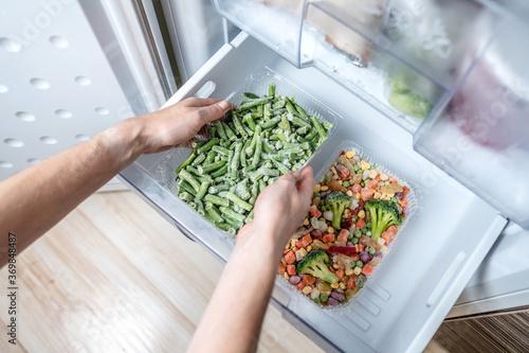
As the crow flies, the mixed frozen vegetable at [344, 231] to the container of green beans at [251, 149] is 163 mm.
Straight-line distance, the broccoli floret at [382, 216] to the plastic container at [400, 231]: 31 mm.
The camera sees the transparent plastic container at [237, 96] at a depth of 860 mm.
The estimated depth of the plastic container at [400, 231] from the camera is 804 mm.
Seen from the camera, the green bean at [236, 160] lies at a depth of 810 mm.
